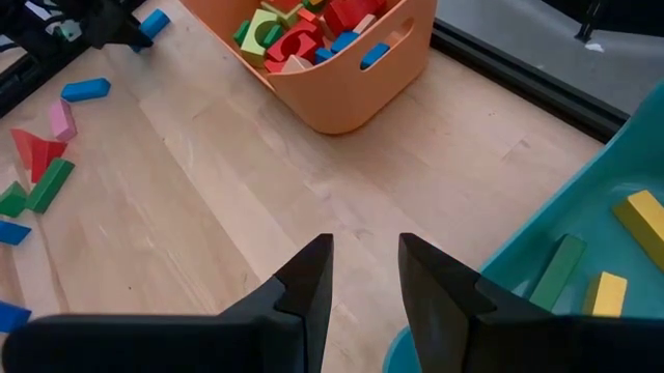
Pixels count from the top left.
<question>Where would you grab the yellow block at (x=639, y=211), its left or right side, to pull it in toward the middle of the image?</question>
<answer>left</answer>
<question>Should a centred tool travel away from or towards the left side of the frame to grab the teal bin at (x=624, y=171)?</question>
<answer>away from</answer>
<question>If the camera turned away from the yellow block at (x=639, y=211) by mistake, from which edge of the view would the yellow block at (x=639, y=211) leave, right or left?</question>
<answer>right</answer>
